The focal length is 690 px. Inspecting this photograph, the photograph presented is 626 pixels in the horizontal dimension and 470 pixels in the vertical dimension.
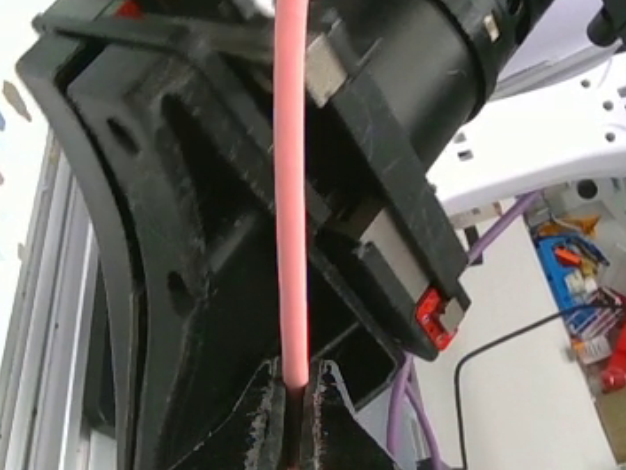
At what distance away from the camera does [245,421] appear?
0.106 meters

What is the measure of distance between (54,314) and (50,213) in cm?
6.3

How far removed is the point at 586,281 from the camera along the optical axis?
2.507 metres

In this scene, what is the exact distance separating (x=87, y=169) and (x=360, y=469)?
87 mm

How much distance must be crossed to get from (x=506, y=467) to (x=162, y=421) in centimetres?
221.3

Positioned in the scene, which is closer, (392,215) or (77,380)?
(392,215)

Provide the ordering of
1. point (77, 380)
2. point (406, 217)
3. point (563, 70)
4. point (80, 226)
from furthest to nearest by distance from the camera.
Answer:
point (563, 70)
point (80, 226)
point (77, 380)
point (406, 217)

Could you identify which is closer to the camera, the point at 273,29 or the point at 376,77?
the point at 273,29

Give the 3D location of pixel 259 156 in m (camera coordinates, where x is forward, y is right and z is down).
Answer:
(0.123, -0.009, -0.014)

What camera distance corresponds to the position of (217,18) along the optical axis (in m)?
0.120

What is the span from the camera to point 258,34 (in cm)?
11.3

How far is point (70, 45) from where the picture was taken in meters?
0.131

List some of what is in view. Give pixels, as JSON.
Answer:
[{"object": "pink hanger wire", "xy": [291, 144]}]

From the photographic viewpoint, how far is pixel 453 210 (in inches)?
14.88

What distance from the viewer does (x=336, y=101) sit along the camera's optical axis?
0.383ft

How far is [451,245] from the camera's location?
0.154 metres

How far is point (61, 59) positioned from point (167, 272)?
0.043 meters

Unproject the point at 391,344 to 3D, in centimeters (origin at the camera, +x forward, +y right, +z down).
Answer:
(16.5, 1.9, 2.6)
